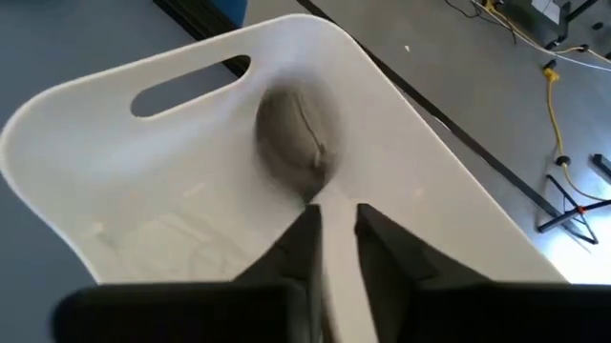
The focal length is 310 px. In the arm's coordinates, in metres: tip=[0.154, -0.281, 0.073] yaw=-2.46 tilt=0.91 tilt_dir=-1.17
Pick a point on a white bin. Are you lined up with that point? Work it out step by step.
White bin: at (147, 187)
Spot straight below the gripper: (274, 267)
Gap right in the picture ≈ -0.072 m
Gap up in the picture ≈ 0.030 m
Picture right, in the arm's axes = (cos(yaw), sin(yaw)) = (cos(-2.46), sin(-2.46)) = (-0.777, -0.630)
Picture up, in the arm's axes = (-sin(yaw), cos(yaw)) = (0.630, -0.777)
Move = gap right * picture right + gap up * picture up = -0.072 * (-0.777, -0.630) + 0.030 * (0.630, -0.777) = (0.075, 0.022) m
Goal = tip + move = (0.154, -0.281) + (0.075, 0.022) = (0.229, -0.259) m
Length of the move = sqrt(0.075^2 + 0.022^2) = 0.078 m
Lined up (within 0.02 m)? 0.078 >= 0.02, so no
